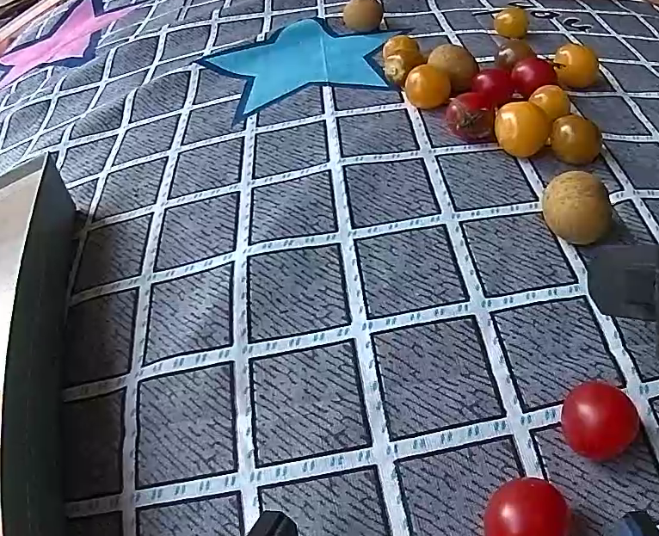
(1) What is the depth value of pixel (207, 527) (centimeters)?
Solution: 13.2cm.
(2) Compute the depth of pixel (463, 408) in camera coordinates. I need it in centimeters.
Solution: 14.3cm.
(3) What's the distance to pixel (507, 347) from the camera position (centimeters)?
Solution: 15.4cm.
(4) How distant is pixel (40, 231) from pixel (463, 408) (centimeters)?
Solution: 17.3cm.
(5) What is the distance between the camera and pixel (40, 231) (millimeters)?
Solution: 191mm.
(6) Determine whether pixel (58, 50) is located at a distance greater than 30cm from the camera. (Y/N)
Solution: Y.
